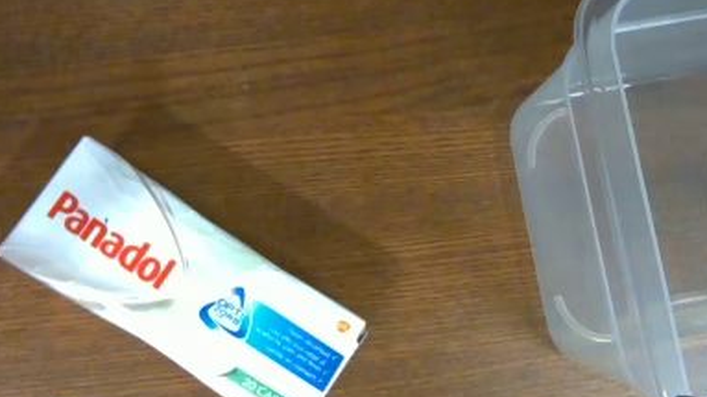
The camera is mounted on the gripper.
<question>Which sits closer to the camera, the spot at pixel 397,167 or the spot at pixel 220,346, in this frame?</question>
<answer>The spot at pixel 220,346</answer>
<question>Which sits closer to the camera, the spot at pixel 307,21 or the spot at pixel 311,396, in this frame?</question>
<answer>The spot at pixel 311,396</answer>
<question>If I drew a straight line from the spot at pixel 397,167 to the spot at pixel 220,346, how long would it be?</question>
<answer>10.0 cm</answer>
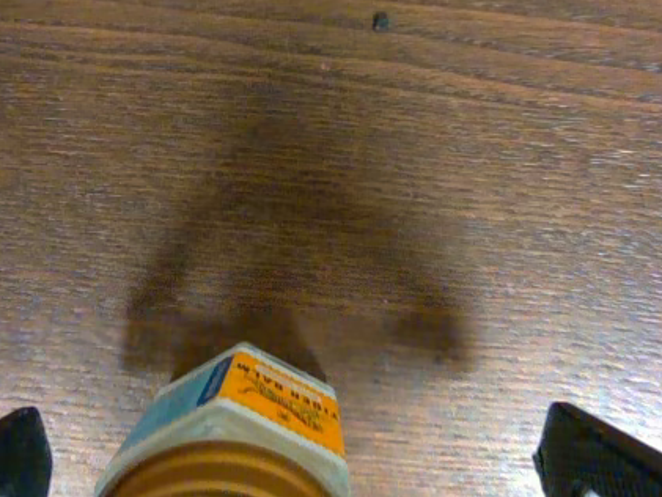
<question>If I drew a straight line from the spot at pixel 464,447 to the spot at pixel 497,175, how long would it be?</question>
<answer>6.1 cm</answer>
